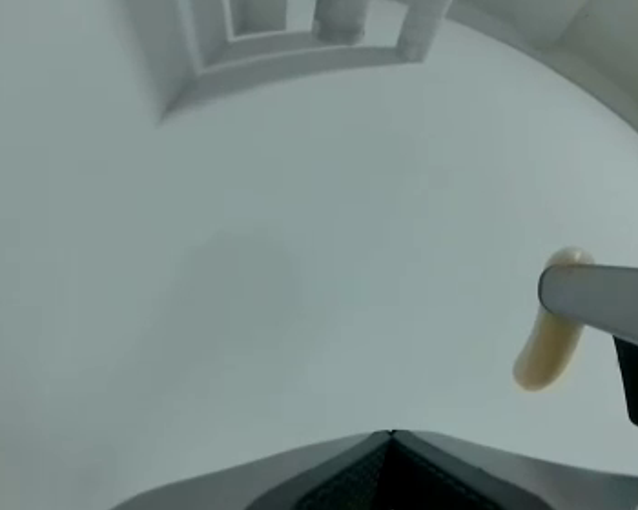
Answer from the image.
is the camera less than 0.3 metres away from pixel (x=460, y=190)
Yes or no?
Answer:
No.
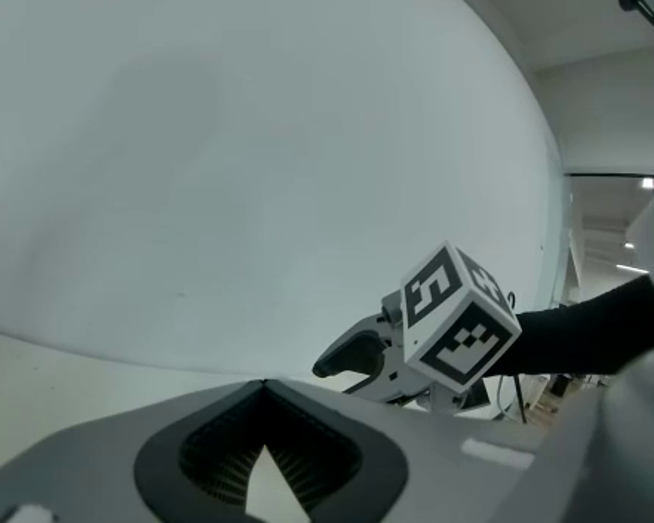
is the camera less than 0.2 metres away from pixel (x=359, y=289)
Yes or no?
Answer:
No.
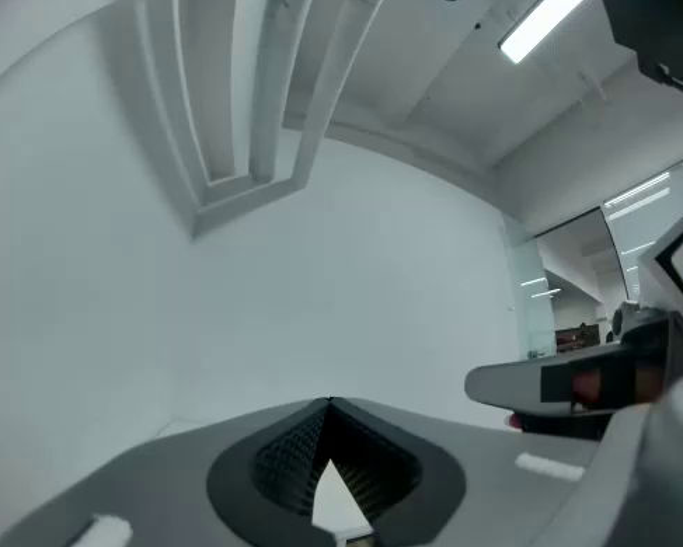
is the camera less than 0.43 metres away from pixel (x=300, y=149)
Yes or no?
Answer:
No.
